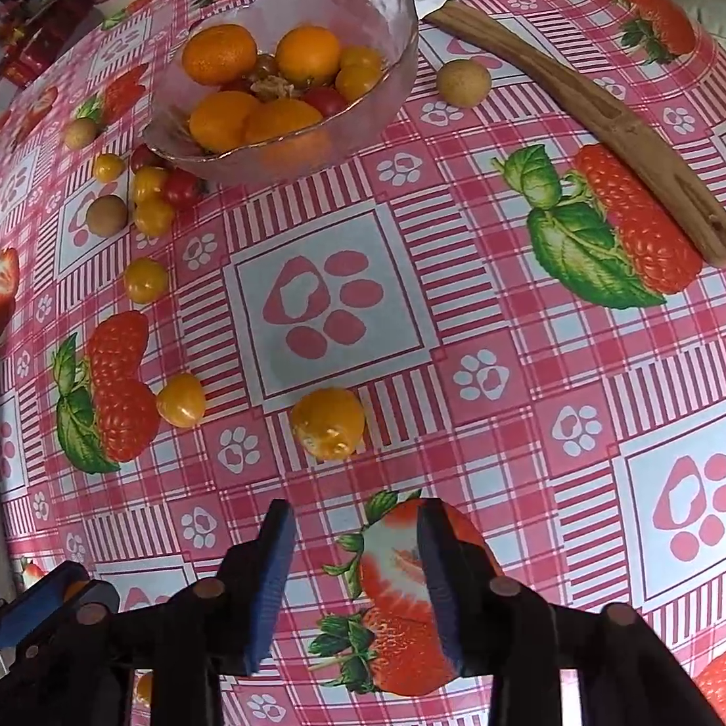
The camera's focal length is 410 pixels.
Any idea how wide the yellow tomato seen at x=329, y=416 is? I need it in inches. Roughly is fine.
The width across the yellow tomato seen at x=329, y=416 works out to 1 inch.
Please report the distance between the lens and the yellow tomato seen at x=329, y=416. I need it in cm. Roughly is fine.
From the lens, the yellow tomato seen at x=329, y=416 is about 13 centimetres away.
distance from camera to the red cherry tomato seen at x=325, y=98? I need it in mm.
In camera coordinates, the red cherry tomato seen at x=325, y=98 has a depth of 140 millimetres.
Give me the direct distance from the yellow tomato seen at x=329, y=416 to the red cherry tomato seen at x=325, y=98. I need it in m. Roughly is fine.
The distance from the yellow tomato seen at x=329, y=416 to the red cherry tomato seen at x=325, y=98 is 0.14 metres.
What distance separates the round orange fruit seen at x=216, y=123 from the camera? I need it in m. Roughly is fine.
From the viewpoint of this photo, the round orange fruit seen at x=216, y=123 is 0.14 metres away.
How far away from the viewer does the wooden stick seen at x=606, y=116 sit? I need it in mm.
The camera is separated from the wooden stick seen at x=606, y=116 by 120 millimetres.
